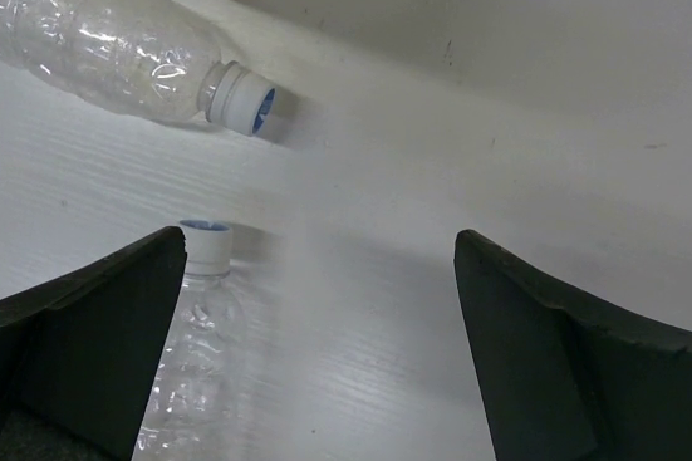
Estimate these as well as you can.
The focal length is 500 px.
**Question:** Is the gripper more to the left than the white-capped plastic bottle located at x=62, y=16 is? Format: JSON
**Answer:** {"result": false}

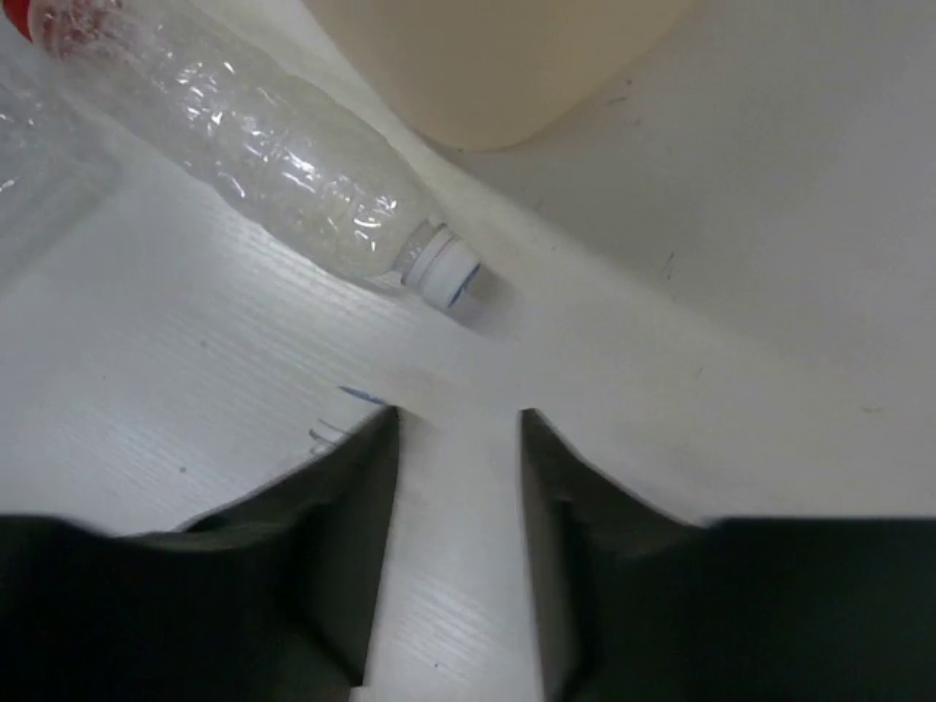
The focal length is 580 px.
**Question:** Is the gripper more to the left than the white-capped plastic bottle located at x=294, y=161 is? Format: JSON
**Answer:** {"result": false}

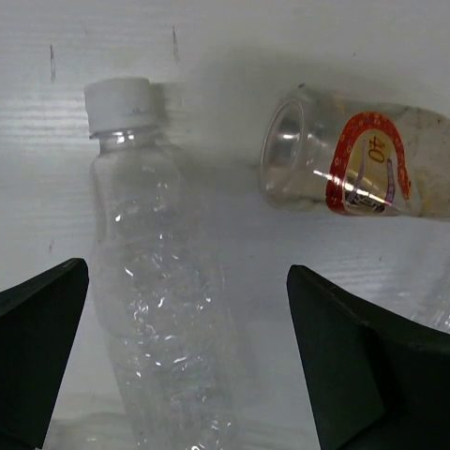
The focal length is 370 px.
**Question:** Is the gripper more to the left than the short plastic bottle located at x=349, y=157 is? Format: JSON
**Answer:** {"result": true}

